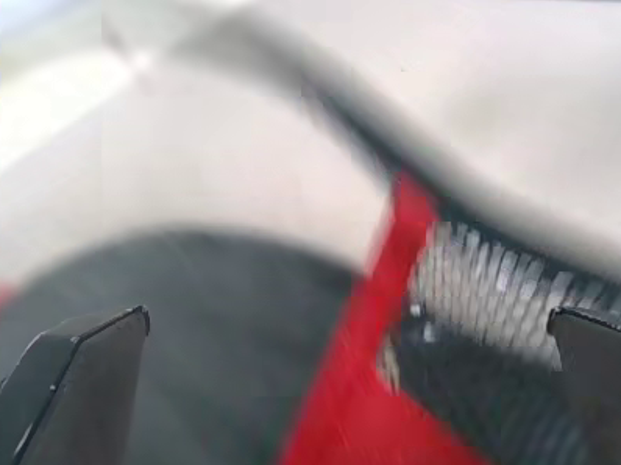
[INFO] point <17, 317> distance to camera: 271 mm
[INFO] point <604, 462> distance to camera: 85 mm
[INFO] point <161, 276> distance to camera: 288 mm
